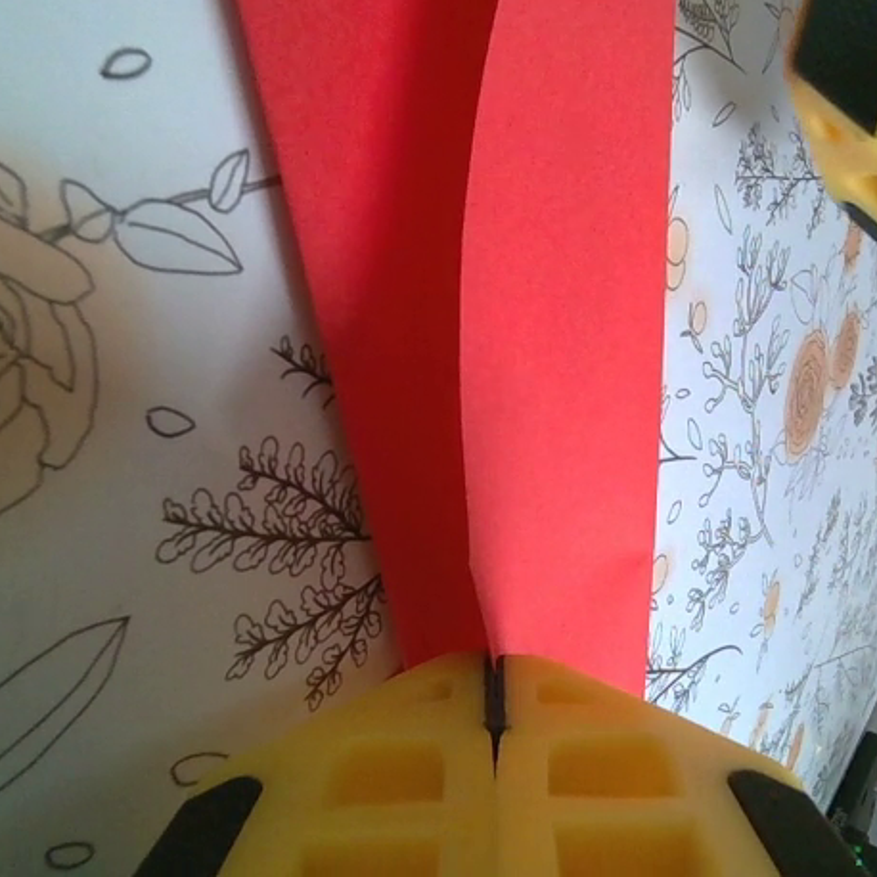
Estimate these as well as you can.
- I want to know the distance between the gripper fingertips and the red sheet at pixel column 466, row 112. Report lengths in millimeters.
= 69
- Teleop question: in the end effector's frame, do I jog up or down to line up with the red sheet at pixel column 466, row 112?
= up
